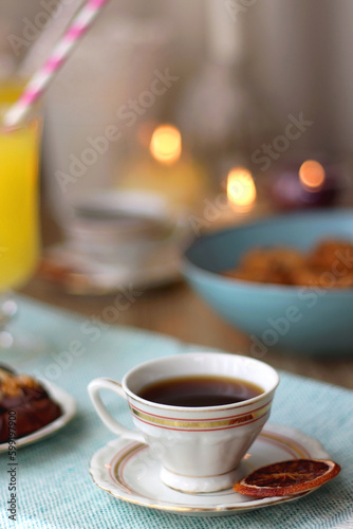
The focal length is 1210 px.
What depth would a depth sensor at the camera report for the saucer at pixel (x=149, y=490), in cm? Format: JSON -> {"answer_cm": 61.0}
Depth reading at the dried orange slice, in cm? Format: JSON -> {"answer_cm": 60.0}
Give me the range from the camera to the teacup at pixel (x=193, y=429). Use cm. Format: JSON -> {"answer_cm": 59.2}
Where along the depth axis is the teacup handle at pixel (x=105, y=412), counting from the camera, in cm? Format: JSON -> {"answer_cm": 64.7}
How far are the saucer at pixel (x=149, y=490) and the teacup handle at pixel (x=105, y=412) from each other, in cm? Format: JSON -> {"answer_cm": 5.7}
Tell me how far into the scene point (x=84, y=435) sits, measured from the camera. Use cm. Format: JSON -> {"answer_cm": 70.3}
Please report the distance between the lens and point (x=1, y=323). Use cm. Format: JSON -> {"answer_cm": 90.7}
